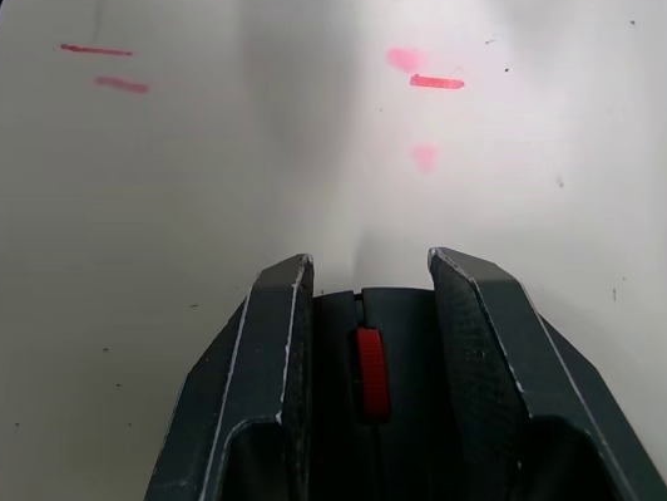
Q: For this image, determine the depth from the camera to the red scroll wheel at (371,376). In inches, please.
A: 3.3 inches.
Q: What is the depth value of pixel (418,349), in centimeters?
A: I'd estimate 8.9 centimeters.
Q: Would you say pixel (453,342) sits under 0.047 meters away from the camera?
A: no
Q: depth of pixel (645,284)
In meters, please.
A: 0.109 meters from the camera.
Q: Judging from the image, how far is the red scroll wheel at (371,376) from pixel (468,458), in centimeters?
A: They're about 2.0 centimeters apart.
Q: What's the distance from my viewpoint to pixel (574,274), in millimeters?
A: The depth is 110 millimeters.
